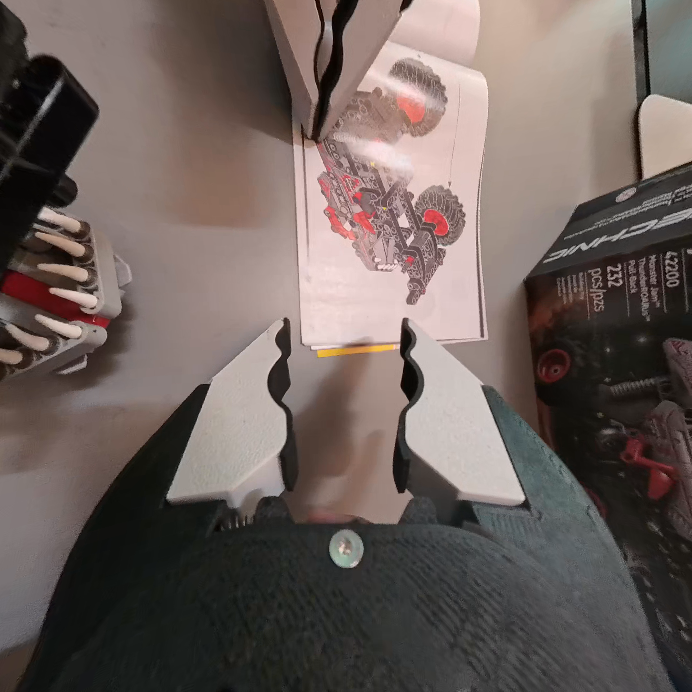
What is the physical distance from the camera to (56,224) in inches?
3.35

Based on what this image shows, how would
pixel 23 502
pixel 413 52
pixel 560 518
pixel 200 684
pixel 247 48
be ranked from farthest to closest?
pixel 413 52 → pixel 247 48 → pixel 23 502 → pixel 560 518 → pixel 200 684

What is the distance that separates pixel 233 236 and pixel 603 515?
0.922 feet

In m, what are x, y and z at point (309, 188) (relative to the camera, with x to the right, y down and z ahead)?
(-0.022, -0.092, 0.171)

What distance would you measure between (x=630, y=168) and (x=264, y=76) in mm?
318

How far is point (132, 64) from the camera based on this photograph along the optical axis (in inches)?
5.64

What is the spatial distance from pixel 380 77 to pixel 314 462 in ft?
0.78

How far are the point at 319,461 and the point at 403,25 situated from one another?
27.2cm

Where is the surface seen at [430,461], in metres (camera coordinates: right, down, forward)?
(0.020, 0.027, 0.068)

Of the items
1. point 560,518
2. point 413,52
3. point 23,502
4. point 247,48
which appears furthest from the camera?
point 413,52

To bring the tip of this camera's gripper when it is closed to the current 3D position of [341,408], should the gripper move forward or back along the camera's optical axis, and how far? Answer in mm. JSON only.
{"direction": "forward", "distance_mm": 22}

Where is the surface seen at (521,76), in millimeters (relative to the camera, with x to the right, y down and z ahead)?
(135, -207, 223)

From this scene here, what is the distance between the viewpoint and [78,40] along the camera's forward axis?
0.14 metres

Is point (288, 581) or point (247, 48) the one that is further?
point (247, 48)

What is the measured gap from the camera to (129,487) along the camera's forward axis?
0.06 m

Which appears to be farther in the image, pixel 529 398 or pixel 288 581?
pixel 529 398

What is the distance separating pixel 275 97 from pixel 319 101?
0.04 metres

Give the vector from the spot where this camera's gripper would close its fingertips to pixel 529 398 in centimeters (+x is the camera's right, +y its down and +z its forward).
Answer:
(13.9, 5.4, 6.7)

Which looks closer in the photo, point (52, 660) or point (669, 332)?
point (52, 660)

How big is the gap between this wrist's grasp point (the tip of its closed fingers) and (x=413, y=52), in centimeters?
18.1

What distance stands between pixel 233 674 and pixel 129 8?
25.2 cm

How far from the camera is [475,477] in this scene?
0.07m

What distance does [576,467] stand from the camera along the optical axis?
0.647ft

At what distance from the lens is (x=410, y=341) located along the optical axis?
0.12m

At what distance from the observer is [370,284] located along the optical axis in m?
0.18

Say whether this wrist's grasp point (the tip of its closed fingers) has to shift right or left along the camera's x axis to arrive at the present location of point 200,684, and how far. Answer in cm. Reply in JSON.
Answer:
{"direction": "left", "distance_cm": 1.8}

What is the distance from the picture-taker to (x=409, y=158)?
185 millimetres
